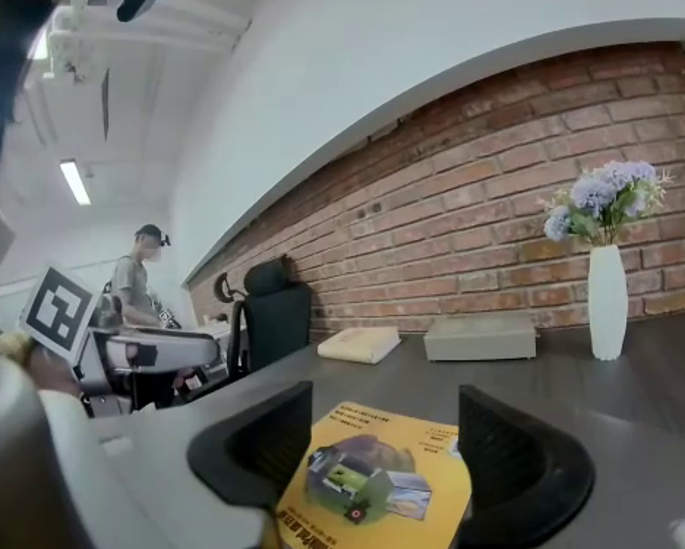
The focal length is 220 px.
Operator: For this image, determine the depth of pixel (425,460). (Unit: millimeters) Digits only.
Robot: 221
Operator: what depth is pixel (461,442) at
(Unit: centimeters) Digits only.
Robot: 7.2
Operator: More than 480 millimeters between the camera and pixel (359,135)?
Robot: Yep.
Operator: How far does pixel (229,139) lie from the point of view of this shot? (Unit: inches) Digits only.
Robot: 47.1
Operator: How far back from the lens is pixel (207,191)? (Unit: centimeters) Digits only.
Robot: 160.2
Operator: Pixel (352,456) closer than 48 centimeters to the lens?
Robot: Yep.
